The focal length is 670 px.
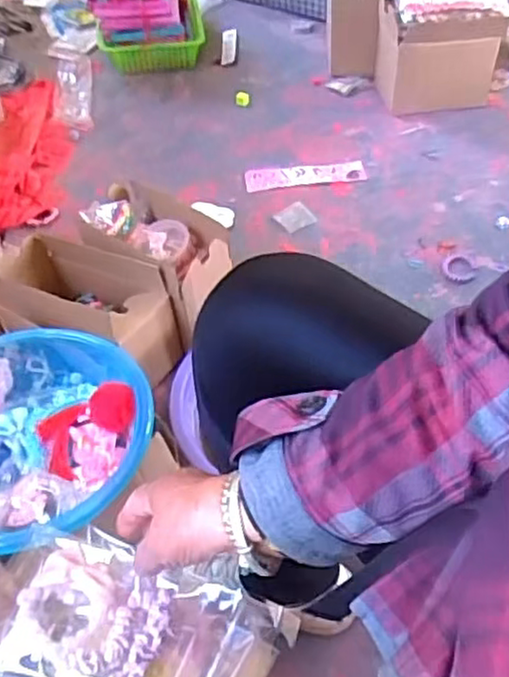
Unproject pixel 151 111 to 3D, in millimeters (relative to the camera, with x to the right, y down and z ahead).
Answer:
(-224, -515, 1507)

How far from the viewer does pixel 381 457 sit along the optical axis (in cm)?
35.7

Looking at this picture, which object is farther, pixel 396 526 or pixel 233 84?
pixel 233 84

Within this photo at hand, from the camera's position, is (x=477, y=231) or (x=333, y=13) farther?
(x=333, y=13)

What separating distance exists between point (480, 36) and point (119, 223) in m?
0.89

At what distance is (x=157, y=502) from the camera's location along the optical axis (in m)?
0.43

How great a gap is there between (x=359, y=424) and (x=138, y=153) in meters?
1.17

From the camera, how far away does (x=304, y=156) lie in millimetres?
1346

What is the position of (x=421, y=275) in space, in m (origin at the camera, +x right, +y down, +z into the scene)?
(0.292, -0.112, 1.127)

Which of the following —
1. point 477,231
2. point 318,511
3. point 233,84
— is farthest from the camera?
point 233,84

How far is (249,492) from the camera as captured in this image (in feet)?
1.25

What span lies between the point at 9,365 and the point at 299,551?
517 millimetres

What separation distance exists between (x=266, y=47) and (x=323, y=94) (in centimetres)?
28.4

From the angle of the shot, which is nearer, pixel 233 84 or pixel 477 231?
pixel 477 231

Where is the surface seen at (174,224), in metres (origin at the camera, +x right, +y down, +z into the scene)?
(-0.110, -0.166, 0.964)

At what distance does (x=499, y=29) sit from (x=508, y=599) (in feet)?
4.55

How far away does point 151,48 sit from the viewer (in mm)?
1568

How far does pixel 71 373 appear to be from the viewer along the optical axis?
2.616 ft

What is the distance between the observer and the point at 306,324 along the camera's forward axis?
18.43 inches

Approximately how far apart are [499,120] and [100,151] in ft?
2.85

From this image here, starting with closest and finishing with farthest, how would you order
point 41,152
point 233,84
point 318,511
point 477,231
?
point 318,511, point 477,231, point 41,152, point 233,84

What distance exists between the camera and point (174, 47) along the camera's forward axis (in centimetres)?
155.2

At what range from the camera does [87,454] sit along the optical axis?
0.66 metres
